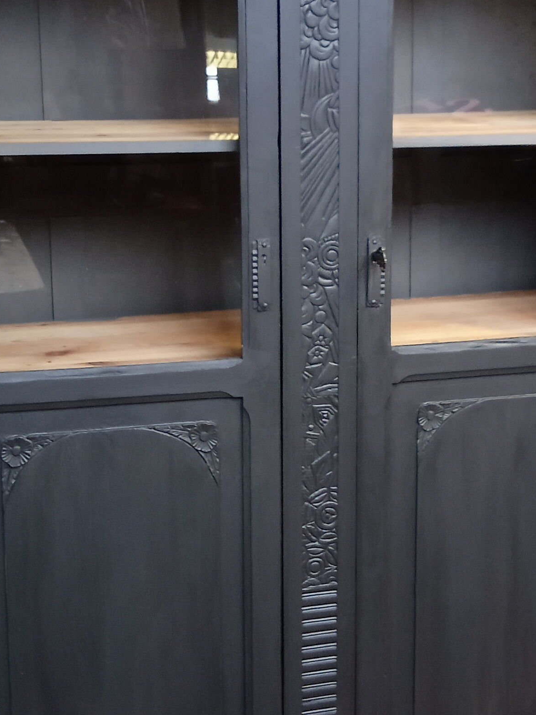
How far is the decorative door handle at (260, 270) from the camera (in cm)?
178.3
